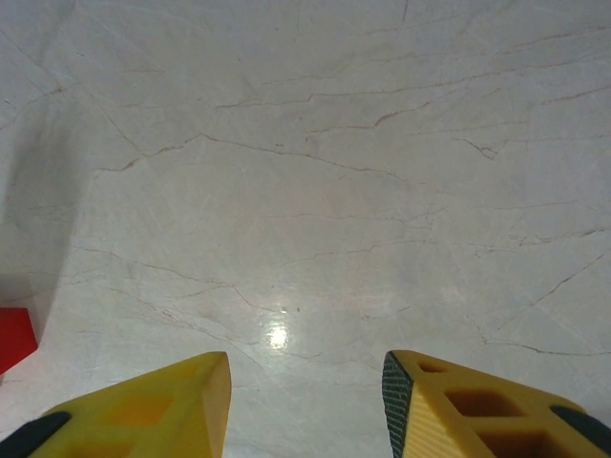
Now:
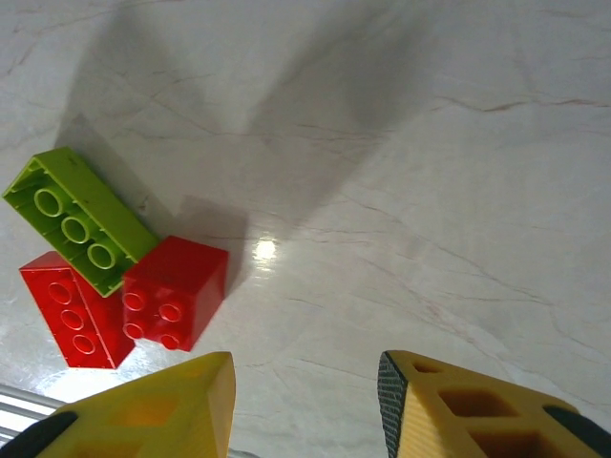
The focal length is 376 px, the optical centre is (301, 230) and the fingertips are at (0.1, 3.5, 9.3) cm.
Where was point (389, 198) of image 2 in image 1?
[99, 240]
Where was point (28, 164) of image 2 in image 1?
out of view
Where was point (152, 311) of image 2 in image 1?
out of view
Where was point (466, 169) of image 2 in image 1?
[132, 207]
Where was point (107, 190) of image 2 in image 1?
out of view
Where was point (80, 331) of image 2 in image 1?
out of view
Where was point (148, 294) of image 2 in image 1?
out of view
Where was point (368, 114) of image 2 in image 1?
[63, 191]
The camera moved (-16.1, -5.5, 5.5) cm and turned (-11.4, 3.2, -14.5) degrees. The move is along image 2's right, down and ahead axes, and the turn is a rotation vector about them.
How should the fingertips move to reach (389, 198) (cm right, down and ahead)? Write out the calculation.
In image 1: (99, 240)
Lens distortion: small
Without the rotation = (99, 240) rotated by (11.4, -3.2, 14.5) degrees = (79, 107)
Parallax in x = 79 − 389 = -310 px
Pixels from centre = 79 − 301 = -222 px
Depth = (focal length × move right − pixels from centre × move ahead) ÷ parallax = (376 × (-16.1) − (-222) × 5.5) ÷ (-310) = (-6053.6 − (-1221)) ÷ (-310) = -4832.6 ÷ (-310) = 15.6 cm
Right of the camera = (x − centre x) × depth ÷ focal length = (389 − 301) × 15.6 ÷ 376 = 3.7 cm
Down from the camera = (y − centre y) × depth ÷ focal length = (198 − 230) × 15.6 ÷ 376 = -1.3 cm
From the fingertips = (right, down, depth) − fingertips = (3.7, -1.3, 15.6) − (0.1, 3.5, 9.3) = (3.6, -4.8, 6.3) cm
Would the fingertips close on that exact spot? no
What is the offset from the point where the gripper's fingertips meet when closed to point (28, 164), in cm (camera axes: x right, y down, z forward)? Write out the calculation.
In image 1: out of view, so can't triangulate
Depth ≈ 15.5 cm
Right of the camera = (x − centre x) × depth ÷ focal length = (28 − 301) × 15.5 ÷ 376 = -11.3 cm
Down from the camera = (y − centre y) × depth ÷ focal length = (164 − 230) × 15.5 ÷ 376 = -2.7 cm
From the fingertips = (right, down, depth) − fingertips = (-11.3, -2.7, 15.5) − (0.1, 3.5, 9.3) = (-11.4, -6.2, 6.2) cm
Would the fingertips close on that exact spot? no
